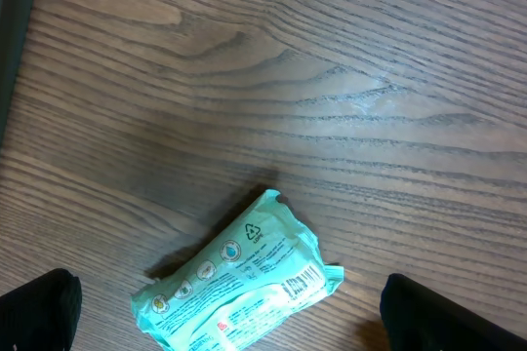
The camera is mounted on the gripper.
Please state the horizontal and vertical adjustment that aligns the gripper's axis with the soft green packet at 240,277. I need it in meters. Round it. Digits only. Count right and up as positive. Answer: (0.01, -0.07)
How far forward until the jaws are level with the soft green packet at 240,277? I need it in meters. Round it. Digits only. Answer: 0.08
